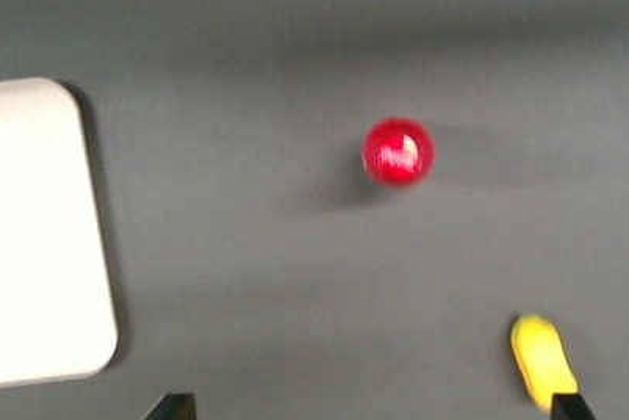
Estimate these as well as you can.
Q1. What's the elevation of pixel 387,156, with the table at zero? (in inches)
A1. 4.7 inches

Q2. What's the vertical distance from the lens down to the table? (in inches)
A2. 21.5 inches

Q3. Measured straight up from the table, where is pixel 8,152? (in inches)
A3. 0.0 inches

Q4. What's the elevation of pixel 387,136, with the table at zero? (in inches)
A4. 4.6 inches

